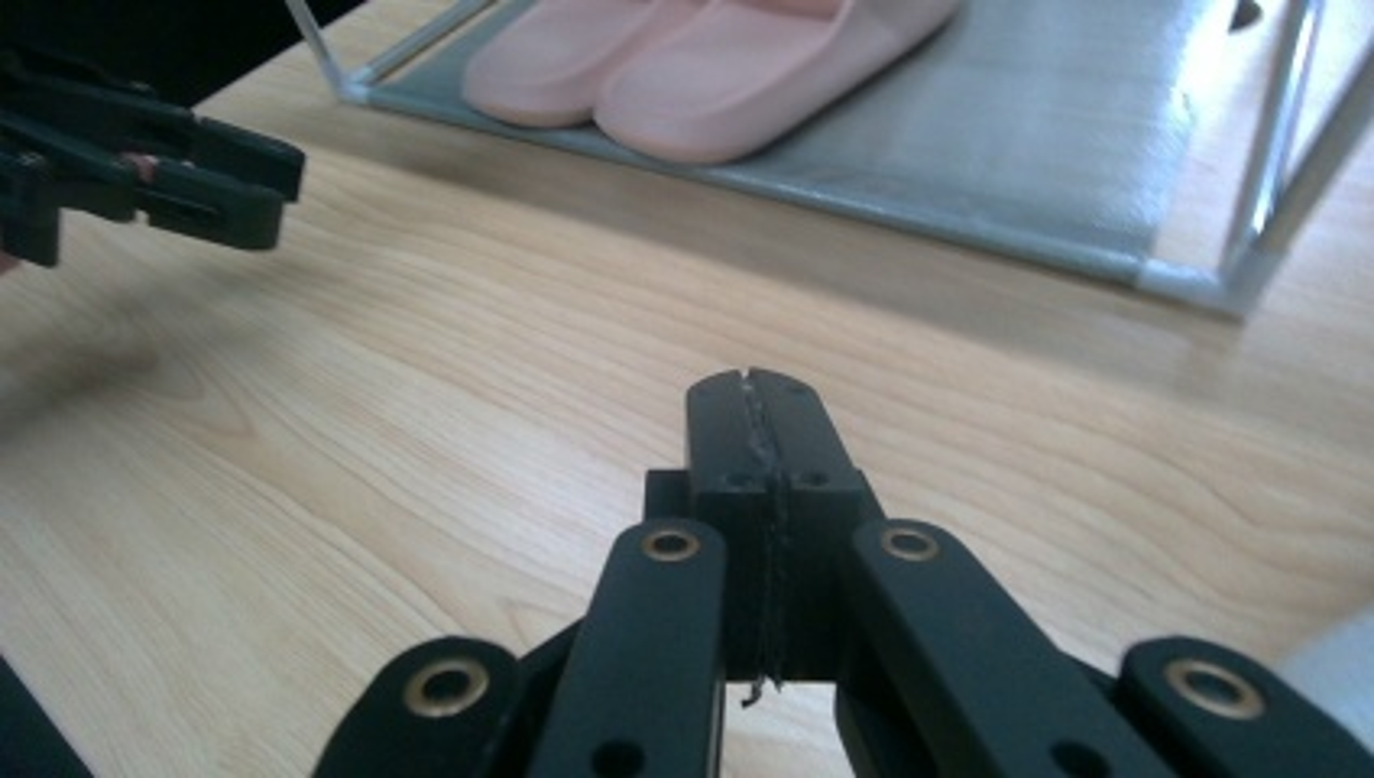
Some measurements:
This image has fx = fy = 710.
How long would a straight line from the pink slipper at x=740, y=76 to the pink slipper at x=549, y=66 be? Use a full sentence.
The distance from the pink slipper at x=740, y=76 to the pink slipper at x=549, y=66 is 102mm.
